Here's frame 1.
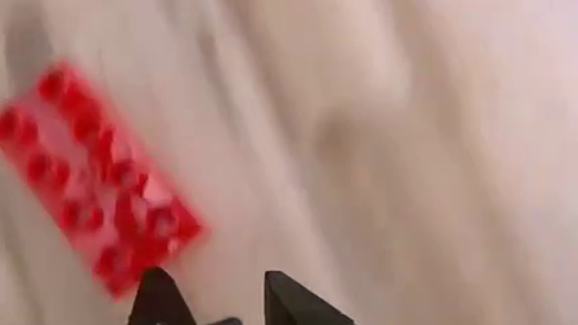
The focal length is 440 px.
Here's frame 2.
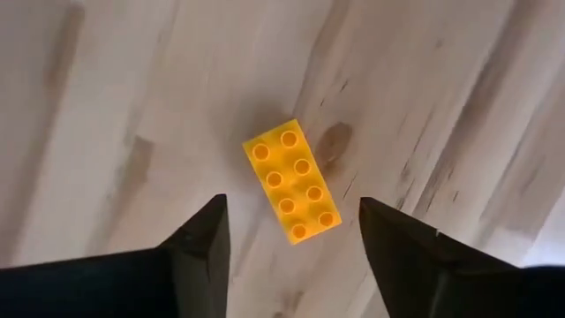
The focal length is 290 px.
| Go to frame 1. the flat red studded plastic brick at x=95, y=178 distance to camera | 13.6 centimeters |
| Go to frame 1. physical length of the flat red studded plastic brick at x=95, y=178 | 7.0 centimeters |
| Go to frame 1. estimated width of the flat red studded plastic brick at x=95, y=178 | 3.4 centimeters |
